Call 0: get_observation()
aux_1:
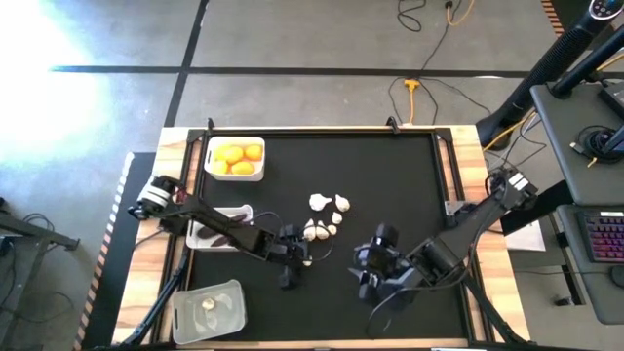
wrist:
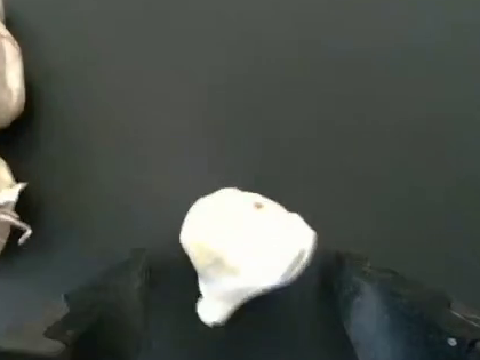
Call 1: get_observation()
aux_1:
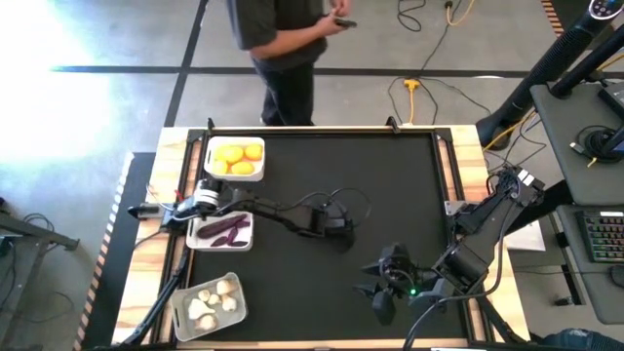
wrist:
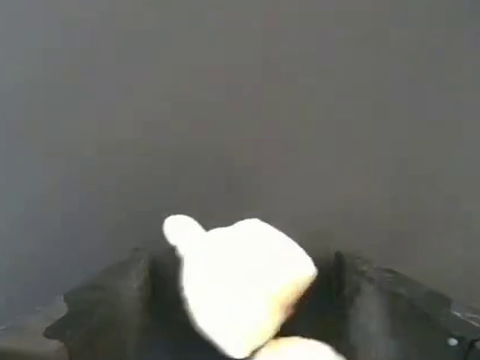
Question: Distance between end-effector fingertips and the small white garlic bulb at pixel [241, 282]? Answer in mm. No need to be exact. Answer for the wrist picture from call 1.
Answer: 16 millimetres.

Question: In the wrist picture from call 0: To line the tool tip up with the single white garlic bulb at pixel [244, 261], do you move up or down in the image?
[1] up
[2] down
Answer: [1]

